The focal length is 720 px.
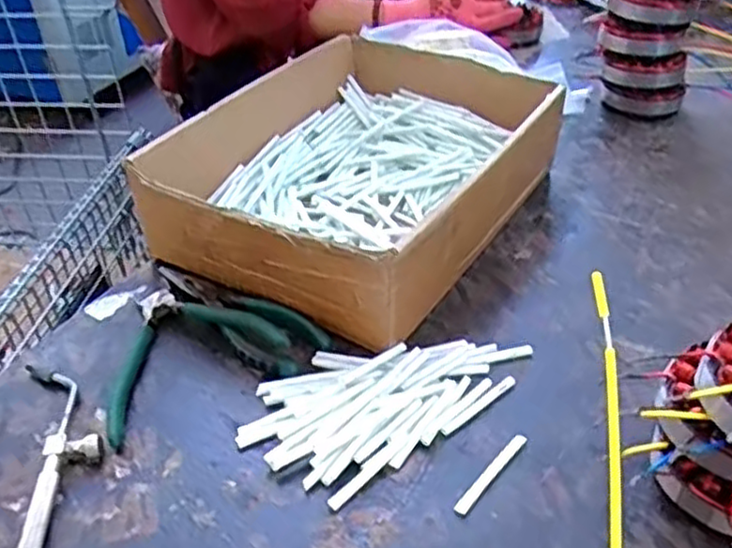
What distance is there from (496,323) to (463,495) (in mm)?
150

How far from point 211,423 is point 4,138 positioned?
1101 mm

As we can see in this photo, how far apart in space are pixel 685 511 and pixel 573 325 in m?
0.155

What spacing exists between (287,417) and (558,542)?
0.175 metres

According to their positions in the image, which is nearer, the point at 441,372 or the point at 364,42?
the point at 441,372

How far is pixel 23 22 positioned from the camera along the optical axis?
3.636ft

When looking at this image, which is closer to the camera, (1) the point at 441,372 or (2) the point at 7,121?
(1) the point at 441,372

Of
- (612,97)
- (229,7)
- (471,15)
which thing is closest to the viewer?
(612,97)

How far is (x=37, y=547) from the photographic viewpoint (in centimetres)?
38.6

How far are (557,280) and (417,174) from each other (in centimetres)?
17.5

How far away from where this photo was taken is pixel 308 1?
899 millimetres

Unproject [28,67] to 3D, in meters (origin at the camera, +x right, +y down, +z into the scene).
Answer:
(-0.555, -0.341, 1.177)

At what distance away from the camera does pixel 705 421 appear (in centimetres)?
36.4

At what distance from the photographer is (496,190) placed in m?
0.556

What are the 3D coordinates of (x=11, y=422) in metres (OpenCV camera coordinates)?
(-0.229, 0.096, 0.462)

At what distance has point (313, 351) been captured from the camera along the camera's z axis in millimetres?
498

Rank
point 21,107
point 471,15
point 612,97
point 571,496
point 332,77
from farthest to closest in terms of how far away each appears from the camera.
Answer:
point 21,107
point 471,15
point 612,97
point 332,77
point 571,496

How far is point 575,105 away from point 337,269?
444mm

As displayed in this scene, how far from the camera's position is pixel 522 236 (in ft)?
1.987

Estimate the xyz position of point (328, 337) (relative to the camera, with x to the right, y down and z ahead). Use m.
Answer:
(-0.026, 0.044, 0.501)

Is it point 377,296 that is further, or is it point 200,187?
point 200,187

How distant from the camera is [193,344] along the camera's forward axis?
0.506m

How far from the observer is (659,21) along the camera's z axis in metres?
0.727
